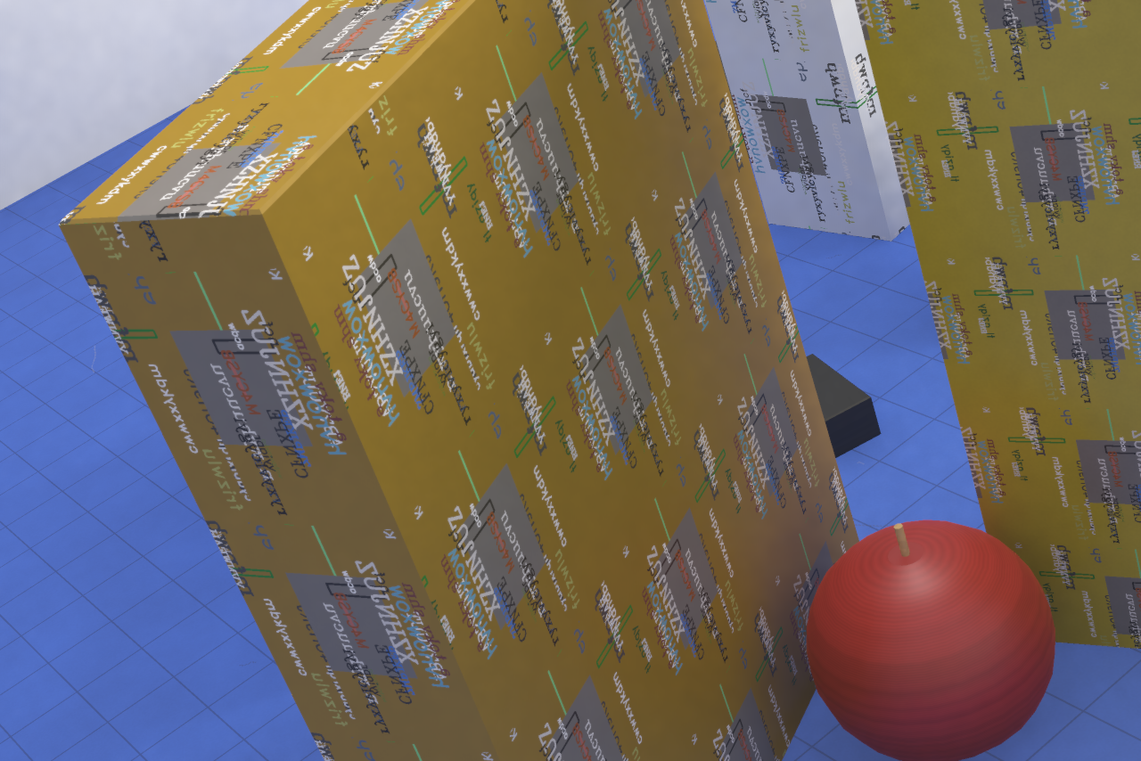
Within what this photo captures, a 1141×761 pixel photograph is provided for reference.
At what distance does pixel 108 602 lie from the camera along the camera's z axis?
80.6cm

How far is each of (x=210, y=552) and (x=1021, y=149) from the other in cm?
41.4

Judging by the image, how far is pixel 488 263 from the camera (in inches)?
18.55

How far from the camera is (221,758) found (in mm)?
699

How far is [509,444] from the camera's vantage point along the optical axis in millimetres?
479

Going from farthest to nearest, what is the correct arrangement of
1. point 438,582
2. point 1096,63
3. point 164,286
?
point 1096,63 → point 438,582 → point 164,286

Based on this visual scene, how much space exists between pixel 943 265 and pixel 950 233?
0.45 inches

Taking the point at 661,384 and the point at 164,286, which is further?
the point at 661,384

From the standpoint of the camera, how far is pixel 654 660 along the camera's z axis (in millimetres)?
542

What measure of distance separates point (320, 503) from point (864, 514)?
30.3 cm

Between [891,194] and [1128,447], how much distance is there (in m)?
0.303

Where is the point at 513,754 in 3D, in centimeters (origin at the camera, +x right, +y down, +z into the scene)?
(-1.4, 9.0, 48.1)

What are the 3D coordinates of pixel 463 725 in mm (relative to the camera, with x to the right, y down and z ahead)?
(-25, 82, 474)

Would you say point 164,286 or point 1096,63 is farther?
point 1096,63

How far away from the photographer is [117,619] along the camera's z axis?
0.793 metres

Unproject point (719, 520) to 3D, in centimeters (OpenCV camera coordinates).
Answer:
(4.3, 4.0, 57.6)

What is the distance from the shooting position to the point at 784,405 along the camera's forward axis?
2.016 feet

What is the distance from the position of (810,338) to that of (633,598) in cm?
30.1

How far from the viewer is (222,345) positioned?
0.429 meters

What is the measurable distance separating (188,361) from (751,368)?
0.209m

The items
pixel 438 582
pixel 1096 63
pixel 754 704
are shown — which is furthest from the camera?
pixel 754 704

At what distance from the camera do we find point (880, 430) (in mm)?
740

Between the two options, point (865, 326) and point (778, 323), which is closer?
point (778, 323)
